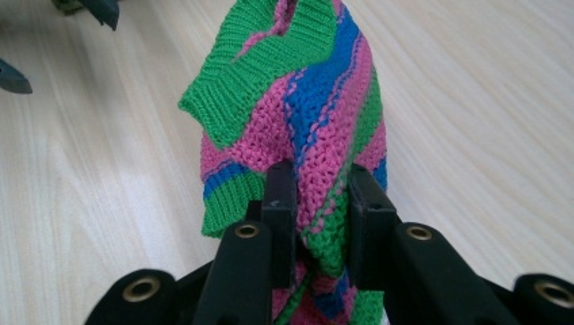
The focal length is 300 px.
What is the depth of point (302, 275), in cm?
9.0
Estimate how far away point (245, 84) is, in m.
0.107
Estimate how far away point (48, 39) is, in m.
0.264
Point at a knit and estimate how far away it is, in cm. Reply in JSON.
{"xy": [282, 98], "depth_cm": 9.5}
